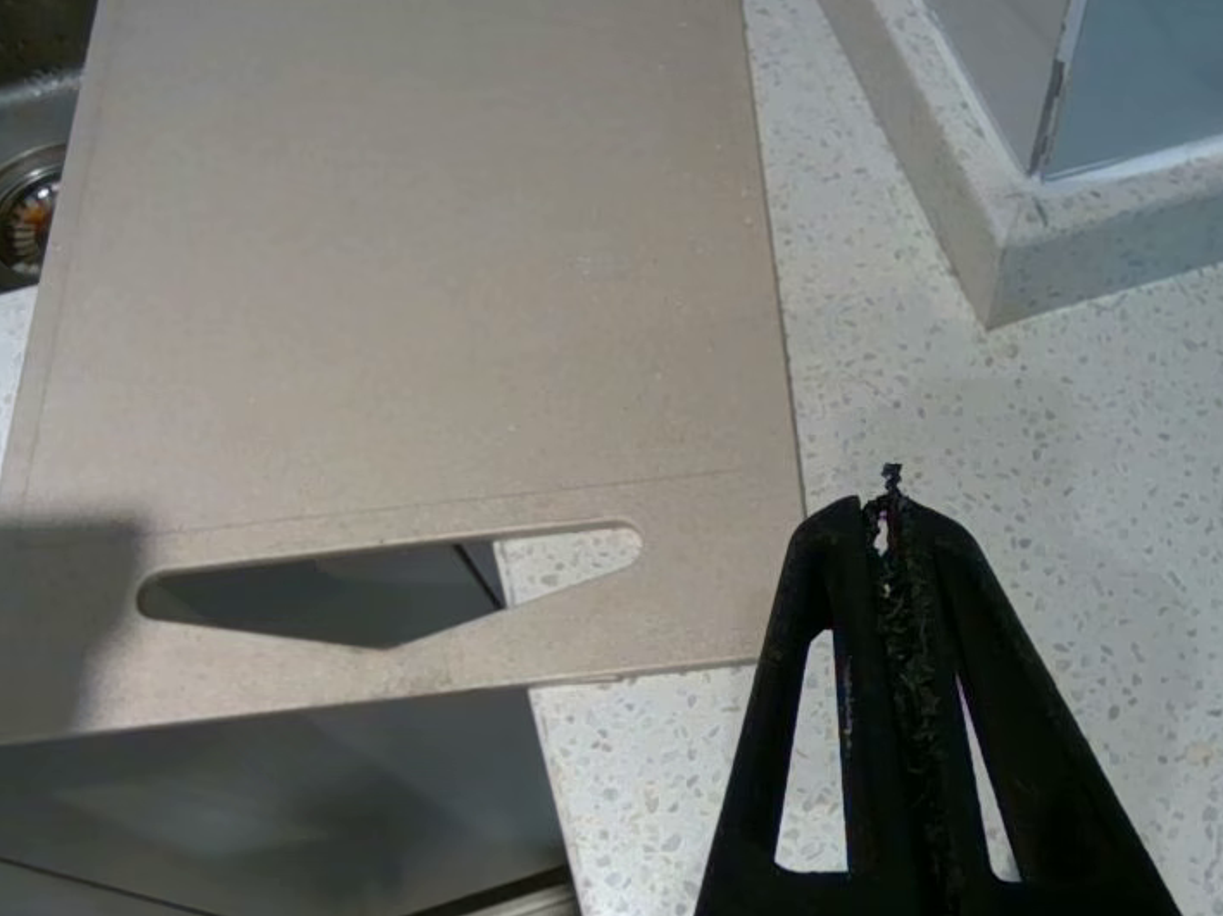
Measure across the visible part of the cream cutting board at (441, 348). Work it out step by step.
True size ≈ 26.0 cm
Endpoints: (26, 348), (783, 348)
Size in pixels = 783 - 26 = 757 px
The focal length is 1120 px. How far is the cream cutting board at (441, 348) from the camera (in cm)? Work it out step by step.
Depth = focal length · true size / size in pixels = 1120 · 26.0 / 757 = 38.5 cm
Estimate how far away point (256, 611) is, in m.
0.35
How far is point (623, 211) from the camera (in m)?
0.40
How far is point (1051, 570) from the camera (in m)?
0.34
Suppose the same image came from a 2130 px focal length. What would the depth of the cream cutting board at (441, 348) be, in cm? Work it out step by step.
Depth = focal length · true size / size in pixels = 2130 · 26.0 / 757 = 73.2 cm
